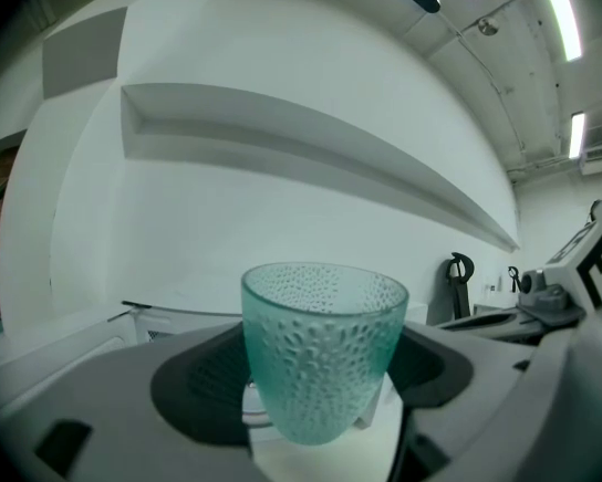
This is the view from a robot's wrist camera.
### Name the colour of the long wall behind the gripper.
White

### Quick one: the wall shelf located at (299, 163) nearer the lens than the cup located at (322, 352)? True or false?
False

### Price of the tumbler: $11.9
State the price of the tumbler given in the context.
$11.9

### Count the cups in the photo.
There is one cup.

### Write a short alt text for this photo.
A textured, translucent teal cup in front of a gripper in a white-walled room.

